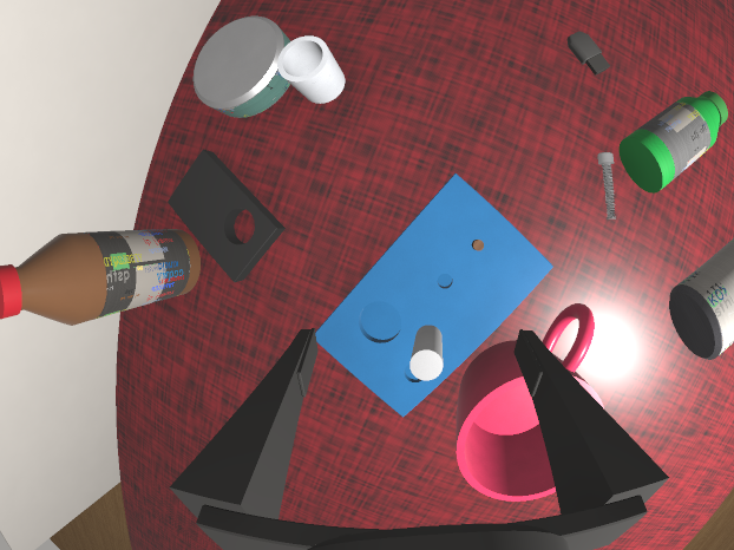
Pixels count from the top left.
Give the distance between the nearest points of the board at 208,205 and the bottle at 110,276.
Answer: Around 0.01 m
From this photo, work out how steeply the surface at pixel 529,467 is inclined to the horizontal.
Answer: Around 87°
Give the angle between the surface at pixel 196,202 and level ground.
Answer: Around 0°
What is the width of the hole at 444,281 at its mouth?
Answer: Around 0.01 m
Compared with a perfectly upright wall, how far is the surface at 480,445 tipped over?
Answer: Around 5°
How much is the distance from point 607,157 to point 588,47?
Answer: Around 0.09 m
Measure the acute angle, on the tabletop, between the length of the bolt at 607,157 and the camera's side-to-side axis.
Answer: Around 85°
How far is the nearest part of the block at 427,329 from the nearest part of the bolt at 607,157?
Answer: Around 0.07 m
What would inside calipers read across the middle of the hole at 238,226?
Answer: Around 0.03 m
